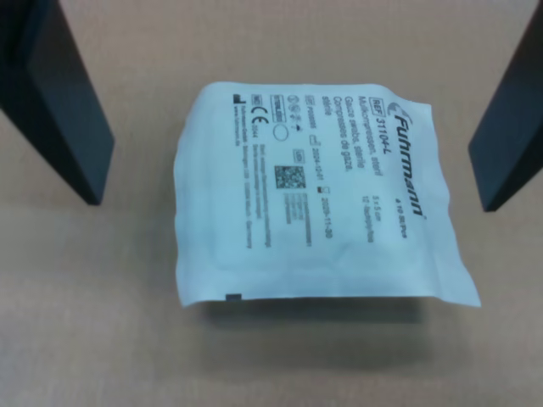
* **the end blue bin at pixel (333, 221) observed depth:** No end blue bin in this image.
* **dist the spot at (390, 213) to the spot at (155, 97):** 96 millimetres.
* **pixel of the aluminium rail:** Not in this picture.
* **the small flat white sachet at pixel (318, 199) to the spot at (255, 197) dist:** 17 millimetres.
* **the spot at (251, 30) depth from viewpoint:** 211 millimetres.
